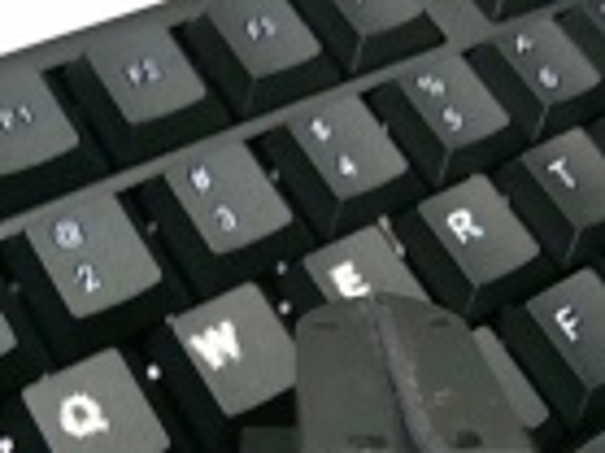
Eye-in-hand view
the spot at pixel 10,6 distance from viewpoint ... 16.3 centimeters.
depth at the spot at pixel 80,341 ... 11.1 centimeters.
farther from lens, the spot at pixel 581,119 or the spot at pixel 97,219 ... The spot at pixel 581,119.
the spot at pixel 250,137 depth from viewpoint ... 13.3 centimeters.
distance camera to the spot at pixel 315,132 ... 13.1 centimeters.
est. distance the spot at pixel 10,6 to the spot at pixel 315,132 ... 6.5 centimeters.
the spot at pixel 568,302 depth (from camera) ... 12.5 centimeters.
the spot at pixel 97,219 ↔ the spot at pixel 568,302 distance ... 6.2 centimeters.
